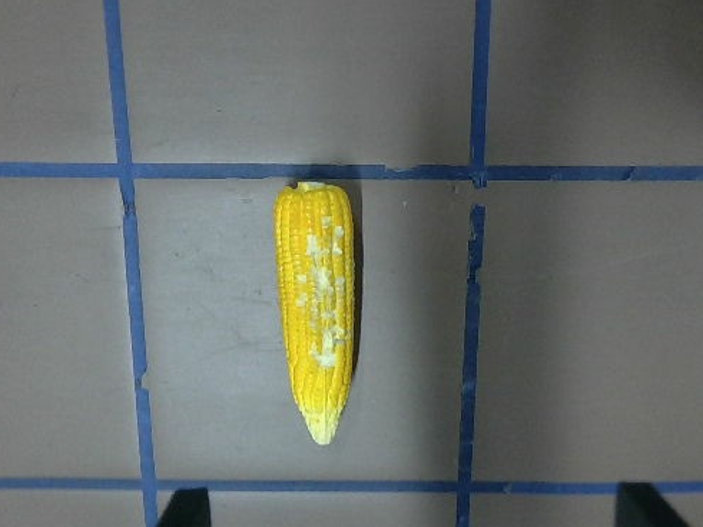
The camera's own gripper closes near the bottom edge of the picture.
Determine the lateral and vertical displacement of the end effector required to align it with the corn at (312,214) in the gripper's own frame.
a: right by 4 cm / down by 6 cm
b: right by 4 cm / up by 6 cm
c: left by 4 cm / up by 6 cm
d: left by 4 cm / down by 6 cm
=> c
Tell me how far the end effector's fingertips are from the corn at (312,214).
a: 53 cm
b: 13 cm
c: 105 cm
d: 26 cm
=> d
